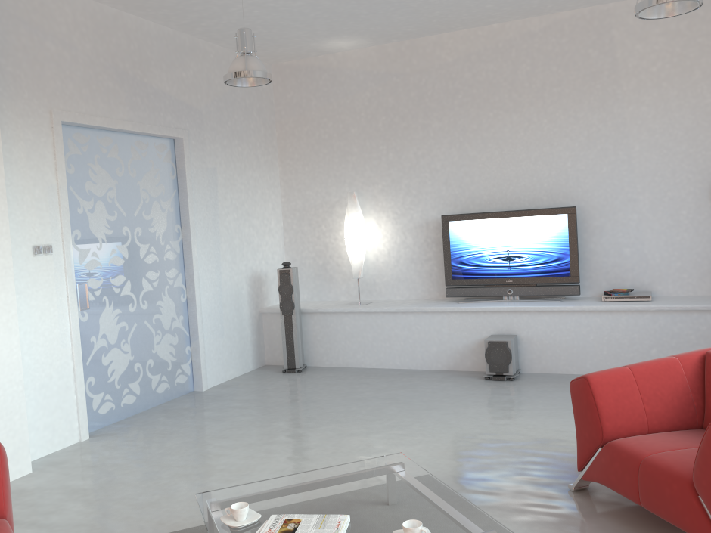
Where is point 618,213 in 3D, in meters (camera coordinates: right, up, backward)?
(2.58, 0.52, -6.55)

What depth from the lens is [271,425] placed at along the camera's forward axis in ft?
17.4

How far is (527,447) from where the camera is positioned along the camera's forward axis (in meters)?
4.41

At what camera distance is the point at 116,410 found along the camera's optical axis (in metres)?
5.71

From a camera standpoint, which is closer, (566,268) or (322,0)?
(322,0)

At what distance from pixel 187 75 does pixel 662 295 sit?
5.09 metres

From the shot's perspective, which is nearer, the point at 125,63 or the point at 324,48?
the point at 125,63

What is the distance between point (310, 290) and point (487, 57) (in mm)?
3305

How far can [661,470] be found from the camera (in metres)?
2.95

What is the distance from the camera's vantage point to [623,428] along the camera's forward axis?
3.38 meters

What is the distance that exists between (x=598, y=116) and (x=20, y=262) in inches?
208

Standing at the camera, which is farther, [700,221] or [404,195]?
[404,195]

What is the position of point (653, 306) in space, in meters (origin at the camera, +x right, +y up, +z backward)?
(2.63, -0.35, -5.90)

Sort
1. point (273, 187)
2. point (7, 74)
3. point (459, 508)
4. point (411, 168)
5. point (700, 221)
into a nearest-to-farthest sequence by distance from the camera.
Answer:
1. point (459, 508)
2. point (7, 74)
3. point (700, 221)
4. point (411, 168)
5. point (273, 187)

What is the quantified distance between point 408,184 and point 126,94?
10.1 feet

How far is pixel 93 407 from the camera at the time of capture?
18.0 ft

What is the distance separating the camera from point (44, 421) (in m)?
4.94

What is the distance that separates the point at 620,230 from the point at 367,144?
9.36 ft

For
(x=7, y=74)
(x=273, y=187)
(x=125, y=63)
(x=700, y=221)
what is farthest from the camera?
(x=273, y=187)

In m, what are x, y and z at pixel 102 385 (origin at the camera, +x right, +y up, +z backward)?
(-2.09, -0.99, -5.57)

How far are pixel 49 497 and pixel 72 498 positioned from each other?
16 centimetres

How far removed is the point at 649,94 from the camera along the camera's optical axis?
6344 millimetres

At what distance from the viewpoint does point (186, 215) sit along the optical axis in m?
6.50
